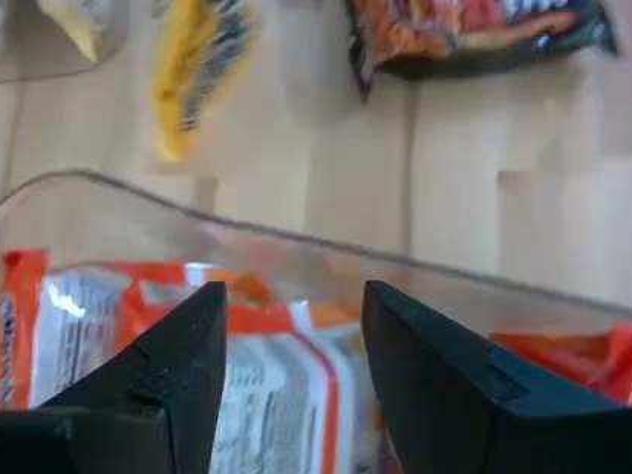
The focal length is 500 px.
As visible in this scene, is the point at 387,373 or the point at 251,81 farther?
the point at 251,81

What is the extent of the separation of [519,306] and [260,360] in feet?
0.425

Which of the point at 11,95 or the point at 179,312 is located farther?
the point at 11,95

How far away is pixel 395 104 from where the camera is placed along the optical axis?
25.2 cm

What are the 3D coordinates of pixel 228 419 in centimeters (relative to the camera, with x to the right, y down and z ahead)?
(-2.5, 5.1, 14.1)

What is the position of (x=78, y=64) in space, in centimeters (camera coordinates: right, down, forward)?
(-13.0, -9.5, 26.3)

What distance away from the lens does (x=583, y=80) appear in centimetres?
25.1

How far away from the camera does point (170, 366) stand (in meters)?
0.069

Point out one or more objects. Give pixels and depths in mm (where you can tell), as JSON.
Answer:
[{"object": "red packets", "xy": [277, 364], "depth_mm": 159}, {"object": "clear wall", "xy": [78, 194]}]

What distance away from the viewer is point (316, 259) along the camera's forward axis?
0.240m

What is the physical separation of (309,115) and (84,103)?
0.123 meters

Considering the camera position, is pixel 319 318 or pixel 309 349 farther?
pixel 319 318

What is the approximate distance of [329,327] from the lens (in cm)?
19.6

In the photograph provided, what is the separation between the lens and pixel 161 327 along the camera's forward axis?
82mm

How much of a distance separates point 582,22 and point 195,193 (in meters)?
0.187

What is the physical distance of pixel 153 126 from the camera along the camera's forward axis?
0.256 meters

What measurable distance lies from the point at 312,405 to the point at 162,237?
12.4 centimetres

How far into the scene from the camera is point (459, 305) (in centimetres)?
23.3
